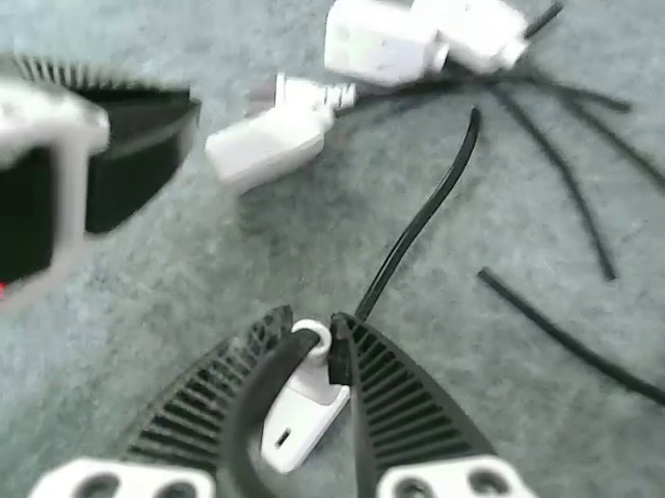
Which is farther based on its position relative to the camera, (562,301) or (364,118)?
(364,118)

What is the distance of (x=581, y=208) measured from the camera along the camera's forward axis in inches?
7.87

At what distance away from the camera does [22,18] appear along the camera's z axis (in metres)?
0.285

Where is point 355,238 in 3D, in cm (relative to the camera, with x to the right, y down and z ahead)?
(1.2, -0.3, 21.0)

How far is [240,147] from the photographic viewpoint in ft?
0.656

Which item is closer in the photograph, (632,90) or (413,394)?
(413,394)

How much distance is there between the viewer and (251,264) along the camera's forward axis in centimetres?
21.2

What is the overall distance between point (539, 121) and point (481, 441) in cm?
17.5

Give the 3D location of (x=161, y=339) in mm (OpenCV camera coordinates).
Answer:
(-72, 41, 204)

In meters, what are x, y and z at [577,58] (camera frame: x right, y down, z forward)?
(0.117, -0.088, 0.223)

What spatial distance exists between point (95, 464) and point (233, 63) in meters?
0.220

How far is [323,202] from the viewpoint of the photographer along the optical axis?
0.217m

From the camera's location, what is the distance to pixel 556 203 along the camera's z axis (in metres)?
0.202

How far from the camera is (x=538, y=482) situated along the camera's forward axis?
0.170 meters

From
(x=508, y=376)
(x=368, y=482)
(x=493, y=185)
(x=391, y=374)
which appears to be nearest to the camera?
(x=368, y=482)

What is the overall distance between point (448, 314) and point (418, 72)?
113mm

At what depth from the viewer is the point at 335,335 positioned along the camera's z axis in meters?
0.118

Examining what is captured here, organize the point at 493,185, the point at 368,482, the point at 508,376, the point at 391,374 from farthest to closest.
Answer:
the point at 493,185 > the point at 508,376 > the point at 391,374 > the point at 368,482

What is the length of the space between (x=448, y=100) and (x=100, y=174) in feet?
0.542

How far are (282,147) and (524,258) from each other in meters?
0.112

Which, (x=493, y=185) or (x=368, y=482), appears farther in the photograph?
(x=493, y=185)

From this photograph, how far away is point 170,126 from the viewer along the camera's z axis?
5.35 inches

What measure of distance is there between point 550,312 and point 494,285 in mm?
23
